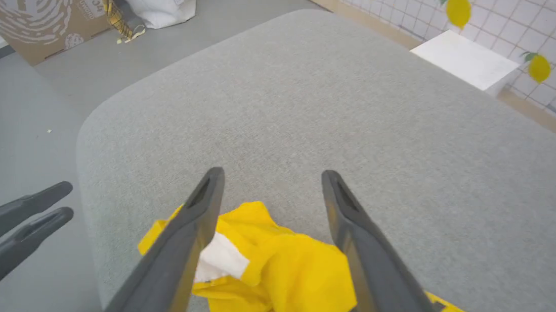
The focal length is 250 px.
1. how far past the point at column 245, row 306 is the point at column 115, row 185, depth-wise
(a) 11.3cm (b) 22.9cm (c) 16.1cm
(a)
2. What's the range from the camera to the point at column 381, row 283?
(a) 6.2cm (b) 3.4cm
(a)
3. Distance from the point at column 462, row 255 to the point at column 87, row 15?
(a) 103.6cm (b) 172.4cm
(b)
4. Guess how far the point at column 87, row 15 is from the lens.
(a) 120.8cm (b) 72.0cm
(a)
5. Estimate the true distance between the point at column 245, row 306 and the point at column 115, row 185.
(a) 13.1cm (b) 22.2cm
(b)
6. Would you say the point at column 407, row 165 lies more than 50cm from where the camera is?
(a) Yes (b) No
(b)
